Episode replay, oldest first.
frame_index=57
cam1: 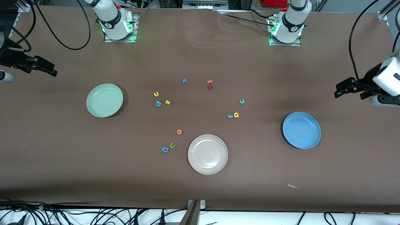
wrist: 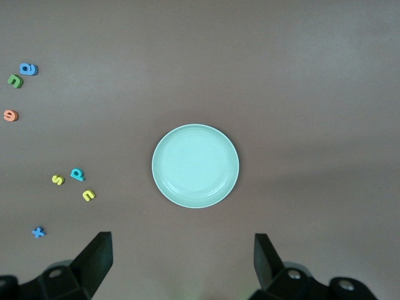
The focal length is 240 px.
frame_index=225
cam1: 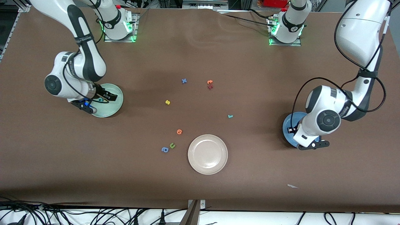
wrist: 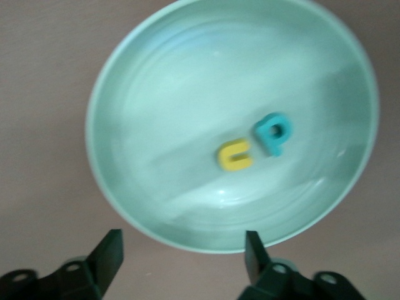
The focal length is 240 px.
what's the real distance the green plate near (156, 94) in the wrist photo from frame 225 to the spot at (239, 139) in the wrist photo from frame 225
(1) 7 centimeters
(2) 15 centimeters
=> (1) 7 centimeters
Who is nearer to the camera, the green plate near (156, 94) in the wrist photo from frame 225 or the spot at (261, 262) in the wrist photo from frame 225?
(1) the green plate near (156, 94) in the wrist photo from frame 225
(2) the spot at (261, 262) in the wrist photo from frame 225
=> (2) the spot at (261, 262) in the wrist photo from frame 225
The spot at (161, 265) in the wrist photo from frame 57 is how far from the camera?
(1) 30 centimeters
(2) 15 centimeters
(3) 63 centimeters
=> (3) 63 centimeters
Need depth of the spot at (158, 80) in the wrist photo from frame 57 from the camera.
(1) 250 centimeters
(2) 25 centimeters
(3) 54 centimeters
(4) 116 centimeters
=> (3) 54 centimeters
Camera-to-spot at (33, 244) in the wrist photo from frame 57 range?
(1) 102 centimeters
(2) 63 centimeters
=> (2) 63 centimeters
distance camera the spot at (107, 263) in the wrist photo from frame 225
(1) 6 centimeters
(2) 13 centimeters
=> (2) 13 centimeters
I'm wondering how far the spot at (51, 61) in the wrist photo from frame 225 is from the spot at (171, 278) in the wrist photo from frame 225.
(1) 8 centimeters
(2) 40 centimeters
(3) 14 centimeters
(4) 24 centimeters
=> (4) 24 centimeters
